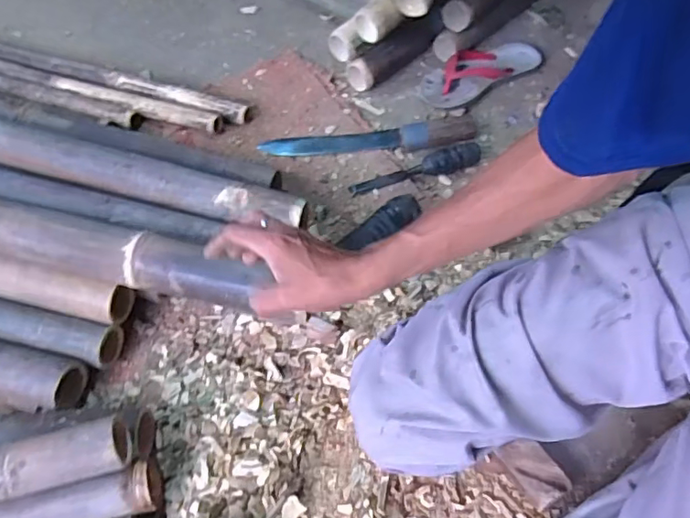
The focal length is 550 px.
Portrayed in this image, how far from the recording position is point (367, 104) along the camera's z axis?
0.878 meters

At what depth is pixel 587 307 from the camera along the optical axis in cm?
45.5

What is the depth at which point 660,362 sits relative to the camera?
1.565ft

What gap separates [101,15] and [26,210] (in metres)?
0.556

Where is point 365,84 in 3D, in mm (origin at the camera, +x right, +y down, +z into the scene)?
(33, -279, 875)

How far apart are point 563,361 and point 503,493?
18.8cm

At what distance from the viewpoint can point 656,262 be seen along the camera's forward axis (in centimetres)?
44.1

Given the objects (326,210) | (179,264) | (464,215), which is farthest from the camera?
(326,210)

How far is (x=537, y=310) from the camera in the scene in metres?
0.468

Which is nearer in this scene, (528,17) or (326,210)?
(326,210)

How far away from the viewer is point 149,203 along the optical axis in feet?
2.147

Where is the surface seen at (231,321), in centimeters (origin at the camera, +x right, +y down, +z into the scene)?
(-14.0, 7.7, 67.2)

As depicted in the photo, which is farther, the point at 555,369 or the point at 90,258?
the point at 90,258

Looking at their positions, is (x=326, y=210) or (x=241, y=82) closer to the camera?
(x=326, y=210)

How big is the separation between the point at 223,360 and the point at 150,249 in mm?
157

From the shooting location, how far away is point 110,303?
60.4cm

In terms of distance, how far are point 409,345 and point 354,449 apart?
0.538 feet

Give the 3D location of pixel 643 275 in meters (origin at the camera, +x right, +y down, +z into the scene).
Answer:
(0.240, 0.014, 0.440)

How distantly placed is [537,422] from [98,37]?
94.8 centimetres

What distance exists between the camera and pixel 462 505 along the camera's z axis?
563 millimetres

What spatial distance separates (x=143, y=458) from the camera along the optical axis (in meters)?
0.552

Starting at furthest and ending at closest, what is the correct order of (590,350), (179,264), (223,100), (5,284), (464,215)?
(223,100), (5,284), (179,264), (590,350), (464,215)

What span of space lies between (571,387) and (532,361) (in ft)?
0.160
